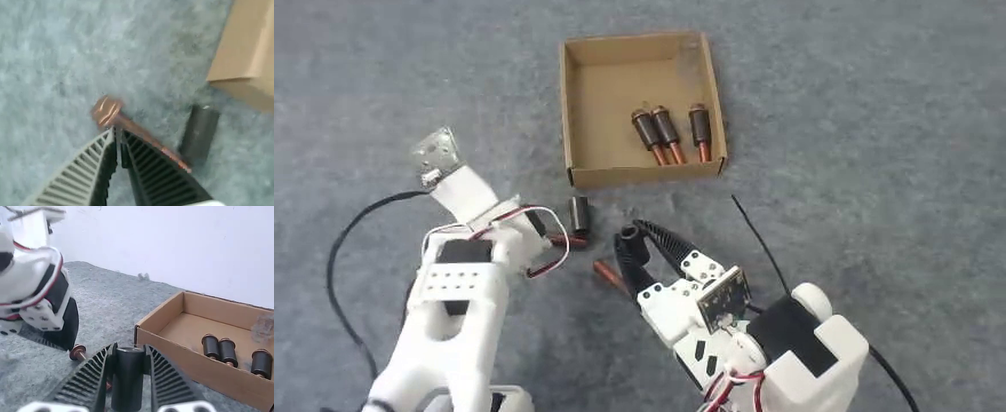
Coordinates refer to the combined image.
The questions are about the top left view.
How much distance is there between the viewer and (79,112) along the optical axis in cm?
14.2

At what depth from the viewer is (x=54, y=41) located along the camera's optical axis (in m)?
0.139

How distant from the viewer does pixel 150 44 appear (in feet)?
0.510

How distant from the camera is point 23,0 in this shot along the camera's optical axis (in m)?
0.135

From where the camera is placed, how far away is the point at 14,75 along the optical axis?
133 millimetres

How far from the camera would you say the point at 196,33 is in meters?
0.165

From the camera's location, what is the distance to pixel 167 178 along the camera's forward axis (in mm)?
94

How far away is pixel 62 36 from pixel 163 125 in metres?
0.080

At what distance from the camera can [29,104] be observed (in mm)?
135

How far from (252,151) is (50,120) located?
0.445 feet

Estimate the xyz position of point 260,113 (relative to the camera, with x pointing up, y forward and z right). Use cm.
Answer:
(-0.7, 17.4, 8.6)

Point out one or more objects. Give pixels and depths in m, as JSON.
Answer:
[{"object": "copper bolt", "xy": [108, 111], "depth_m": 0.134}, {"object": "loose black sleeve", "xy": [199, 132], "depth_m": 0.152}]

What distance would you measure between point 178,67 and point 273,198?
11.9 centimetres

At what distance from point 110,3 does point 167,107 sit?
0.234ft

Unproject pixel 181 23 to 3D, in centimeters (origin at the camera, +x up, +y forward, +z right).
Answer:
(5.2, 16.2, 2.9)
